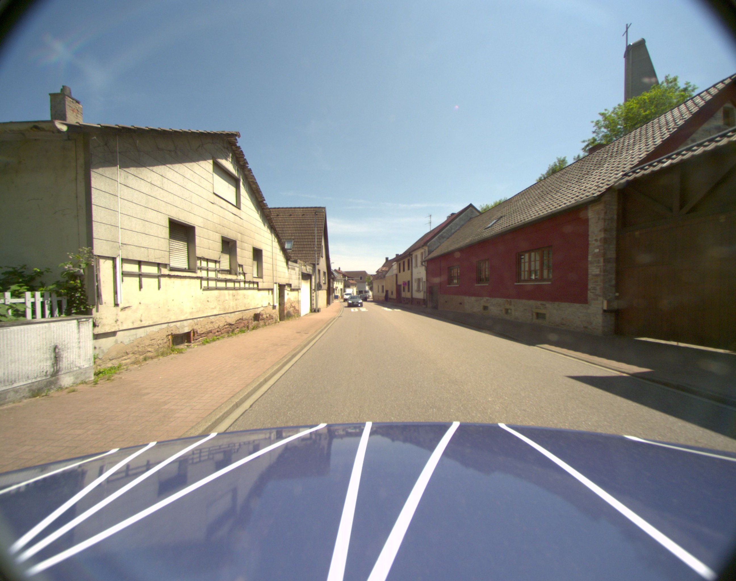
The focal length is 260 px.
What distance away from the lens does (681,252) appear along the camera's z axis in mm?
6548

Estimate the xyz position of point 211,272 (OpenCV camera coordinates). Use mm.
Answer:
(-4690, -627, 7684)

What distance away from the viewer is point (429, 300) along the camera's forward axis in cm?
2514

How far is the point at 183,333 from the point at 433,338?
24.8 feet

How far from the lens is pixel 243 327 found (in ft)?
31.4

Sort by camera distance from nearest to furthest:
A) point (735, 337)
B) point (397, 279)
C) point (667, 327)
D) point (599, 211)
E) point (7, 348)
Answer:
point (7, 348) → point (735, 337) → point (667, 327) → point (599, 211) → point (397, 279)

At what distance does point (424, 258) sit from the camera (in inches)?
1045

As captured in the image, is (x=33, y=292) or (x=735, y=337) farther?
(x=735, y=337)

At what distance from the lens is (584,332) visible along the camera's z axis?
8.88 m

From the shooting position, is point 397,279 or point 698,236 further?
point 397,279

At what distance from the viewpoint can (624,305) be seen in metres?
7.92

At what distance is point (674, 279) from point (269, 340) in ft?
38.2

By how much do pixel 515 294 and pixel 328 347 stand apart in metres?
9.58

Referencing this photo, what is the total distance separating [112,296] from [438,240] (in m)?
24.4

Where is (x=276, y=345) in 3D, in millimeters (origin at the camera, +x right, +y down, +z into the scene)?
(-2856, 1620, 7961)

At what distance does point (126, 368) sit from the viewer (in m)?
5.07

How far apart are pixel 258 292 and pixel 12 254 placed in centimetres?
670

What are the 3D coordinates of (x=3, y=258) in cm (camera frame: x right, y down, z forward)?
(-610, -59, 431)

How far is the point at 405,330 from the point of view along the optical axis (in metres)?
11.2

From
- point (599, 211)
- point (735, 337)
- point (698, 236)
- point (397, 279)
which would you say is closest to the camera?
point (735, 337)

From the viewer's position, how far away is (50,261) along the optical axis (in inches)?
170

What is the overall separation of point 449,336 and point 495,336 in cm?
173

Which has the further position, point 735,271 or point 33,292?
point 735,271
